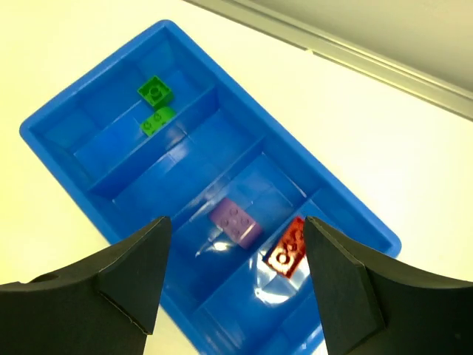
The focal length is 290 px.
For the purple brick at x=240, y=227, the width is 3.2 centimetres.
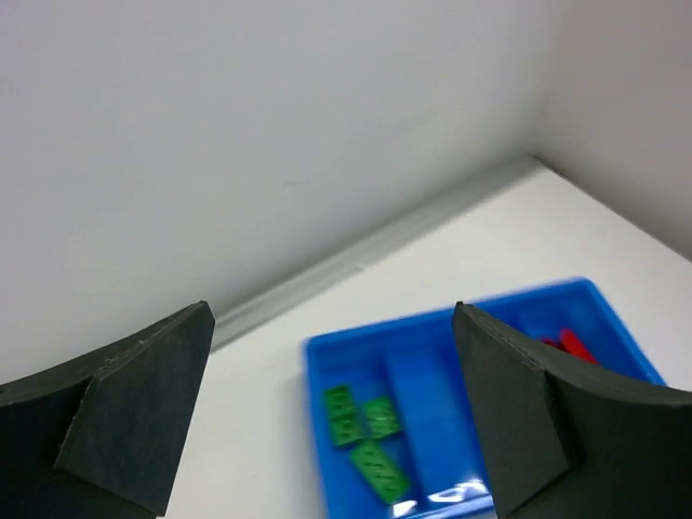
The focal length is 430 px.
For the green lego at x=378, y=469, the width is 3.2 centimetres.
